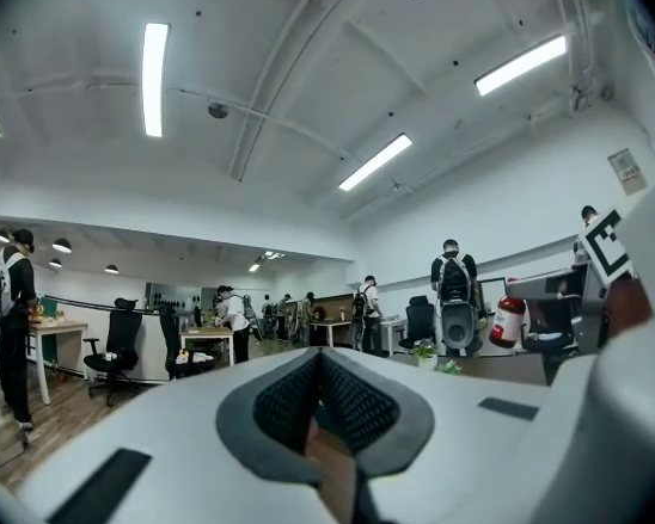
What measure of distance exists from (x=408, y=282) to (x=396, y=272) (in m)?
0.297

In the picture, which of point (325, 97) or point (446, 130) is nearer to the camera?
point (325, 97)

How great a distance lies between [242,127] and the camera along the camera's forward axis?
1927 mm

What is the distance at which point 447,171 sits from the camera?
2.652 meters

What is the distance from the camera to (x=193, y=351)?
62.03 inches

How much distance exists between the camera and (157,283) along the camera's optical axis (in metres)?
3.886

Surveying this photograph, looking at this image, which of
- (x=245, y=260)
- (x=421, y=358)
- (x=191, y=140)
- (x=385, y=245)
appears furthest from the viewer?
(x=245, y=260)

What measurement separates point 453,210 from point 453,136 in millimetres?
1186

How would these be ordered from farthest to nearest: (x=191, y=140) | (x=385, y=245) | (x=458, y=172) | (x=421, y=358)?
(x=385, y=245), (x=458, y=172), (x=191, y=140), (x=421, y=358)

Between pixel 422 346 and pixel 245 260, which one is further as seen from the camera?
pixel 245 260

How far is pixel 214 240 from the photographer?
8.244 feet

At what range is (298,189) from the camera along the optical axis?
3506mm

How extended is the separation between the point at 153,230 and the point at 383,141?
12.066ft

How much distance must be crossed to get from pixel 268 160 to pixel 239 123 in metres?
0.786

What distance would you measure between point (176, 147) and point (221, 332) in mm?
3108

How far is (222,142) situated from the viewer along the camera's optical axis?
2234 mm

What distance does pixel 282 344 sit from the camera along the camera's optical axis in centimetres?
529.2

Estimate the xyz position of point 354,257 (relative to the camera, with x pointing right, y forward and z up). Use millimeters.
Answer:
(629, 4200, 111)

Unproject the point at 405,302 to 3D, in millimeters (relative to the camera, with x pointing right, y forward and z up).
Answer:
(1533, 3355, -795)

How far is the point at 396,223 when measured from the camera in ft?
11.512

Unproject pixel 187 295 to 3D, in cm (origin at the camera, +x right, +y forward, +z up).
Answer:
(-407.1, 438.8, -98.6)

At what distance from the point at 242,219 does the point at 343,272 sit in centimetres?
292.7

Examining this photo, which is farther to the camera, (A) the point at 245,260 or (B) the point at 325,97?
(A) the point at 245,260
